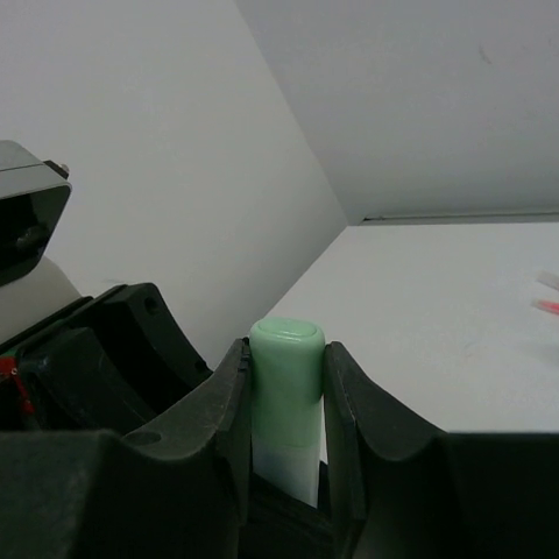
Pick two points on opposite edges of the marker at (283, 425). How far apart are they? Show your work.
True span ~ 5.7 cm
Endpoints: (282, 491), (287, 318)
Span in pixels = sqrt((287 - 282)**2 + (491 - 318)**2) = 173 px
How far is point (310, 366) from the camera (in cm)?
13.5
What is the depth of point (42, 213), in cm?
14.1
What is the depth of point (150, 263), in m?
0.708
